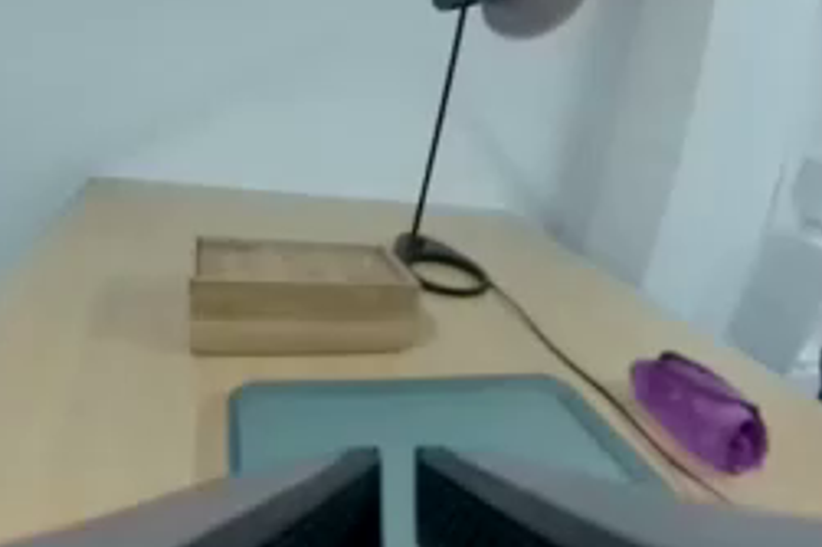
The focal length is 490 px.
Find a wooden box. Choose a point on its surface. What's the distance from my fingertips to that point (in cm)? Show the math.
Where the fingertips would meet: at (386, 442), depth ≈ 11.0 cm
Wooden box: at (257, 296), depth ≈ 42.7 cm
Forward = object depth − fingertip depth = 42.7 − 11.0 = 31.7 cm
Right of the fingertips ≈ -9.2 cm
Down from the fingertips ≈ 1.8 cm
Straight-line distance = √(forward² + right² + down²) = √(31.7² + (-9.2)² + 1.8²) = 33.1 cm
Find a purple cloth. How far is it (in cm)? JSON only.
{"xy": [699, 411], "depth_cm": 38.0}
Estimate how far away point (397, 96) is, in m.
1.093
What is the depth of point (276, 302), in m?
0.435
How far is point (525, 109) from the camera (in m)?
1.227
